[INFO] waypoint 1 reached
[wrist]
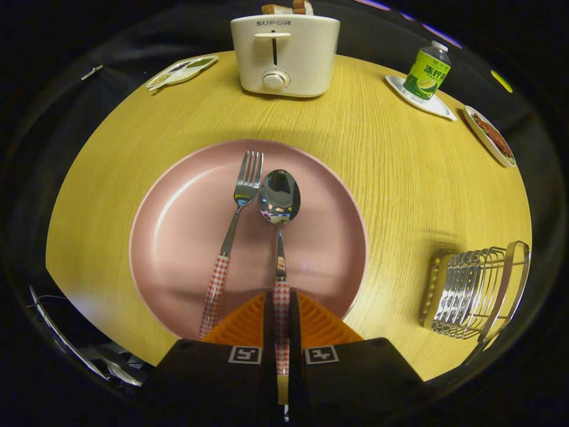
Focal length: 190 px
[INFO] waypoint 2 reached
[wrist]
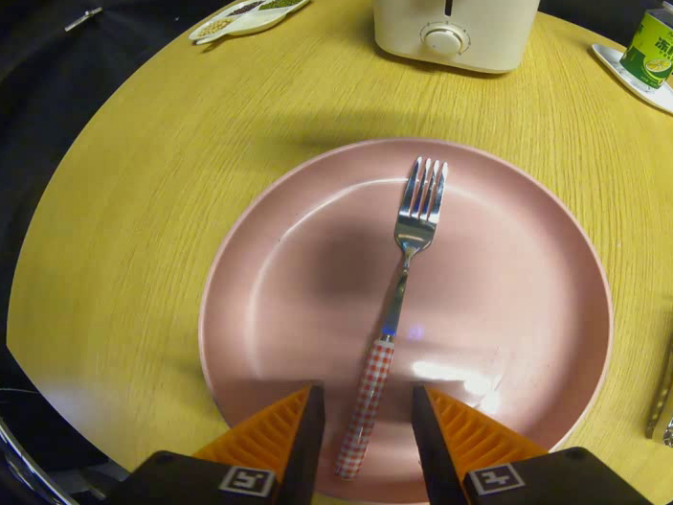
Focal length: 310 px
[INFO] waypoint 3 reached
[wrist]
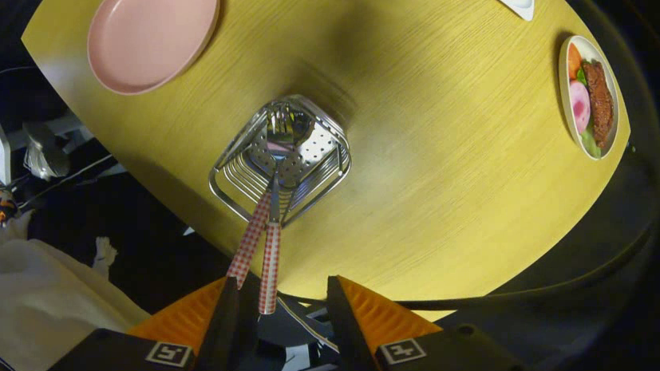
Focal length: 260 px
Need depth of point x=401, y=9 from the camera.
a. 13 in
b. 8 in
b
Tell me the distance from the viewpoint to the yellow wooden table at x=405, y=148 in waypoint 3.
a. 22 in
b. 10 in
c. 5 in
b
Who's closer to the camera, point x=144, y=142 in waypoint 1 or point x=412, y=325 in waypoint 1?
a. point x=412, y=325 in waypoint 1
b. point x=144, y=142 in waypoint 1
a
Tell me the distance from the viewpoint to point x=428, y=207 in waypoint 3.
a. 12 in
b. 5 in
a
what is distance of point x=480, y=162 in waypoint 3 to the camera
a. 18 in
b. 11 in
b
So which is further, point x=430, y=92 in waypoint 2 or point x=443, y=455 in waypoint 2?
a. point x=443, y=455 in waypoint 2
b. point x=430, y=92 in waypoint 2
b
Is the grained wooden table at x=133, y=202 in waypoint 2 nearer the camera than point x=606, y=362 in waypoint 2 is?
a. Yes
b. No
b
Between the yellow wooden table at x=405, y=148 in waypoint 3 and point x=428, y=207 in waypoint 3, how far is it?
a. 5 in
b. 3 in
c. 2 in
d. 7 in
b
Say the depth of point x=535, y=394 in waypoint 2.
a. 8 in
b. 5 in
b
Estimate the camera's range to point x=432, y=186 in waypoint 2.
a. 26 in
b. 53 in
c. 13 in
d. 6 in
d
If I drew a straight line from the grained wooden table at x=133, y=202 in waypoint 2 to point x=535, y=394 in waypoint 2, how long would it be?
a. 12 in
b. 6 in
a
